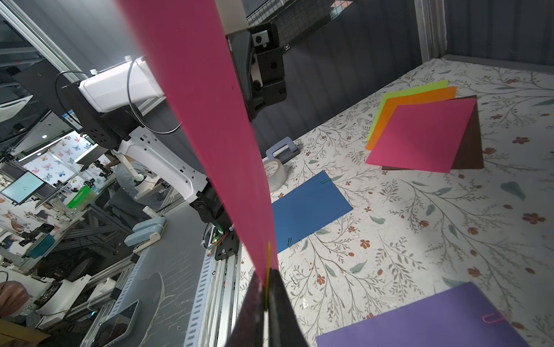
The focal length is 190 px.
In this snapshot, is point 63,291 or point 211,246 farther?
point 63,291

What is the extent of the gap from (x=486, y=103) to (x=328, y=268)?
0.44 metres

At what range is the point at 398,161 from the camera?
1.342 feet

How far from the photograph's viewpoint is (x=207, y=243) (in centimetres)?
58.7

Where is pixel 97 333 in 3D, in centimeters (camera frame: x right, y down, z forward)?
(-48.4, 43.2, 55.1)

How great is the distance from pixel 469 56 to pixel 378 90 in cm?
21.9

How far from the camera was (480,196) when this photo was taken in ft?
0.95

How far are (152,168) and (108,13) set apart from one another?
0.48m

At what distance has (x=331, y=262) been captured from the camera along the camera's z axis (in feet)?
1.13

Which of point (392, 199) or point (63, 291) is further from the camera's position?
point (63, 291)

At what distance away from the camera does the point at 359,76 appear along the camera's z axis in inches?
26.80

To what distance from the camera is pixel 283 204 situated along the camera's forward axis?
520 mm

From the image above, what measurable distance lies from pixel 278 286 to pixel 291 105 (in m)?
0.71

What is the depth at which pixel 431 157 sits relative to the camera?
0.37m

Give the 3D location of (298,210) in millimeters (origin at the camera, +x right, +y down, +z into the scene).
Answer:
(73, 92, 473)

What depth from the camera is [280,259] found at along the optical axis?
16.02 inches

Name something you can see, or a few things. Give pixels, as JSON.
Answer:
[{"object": "yellow clip", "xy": [268, 265]}]

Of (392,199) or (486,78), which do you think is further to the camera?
(486,78)
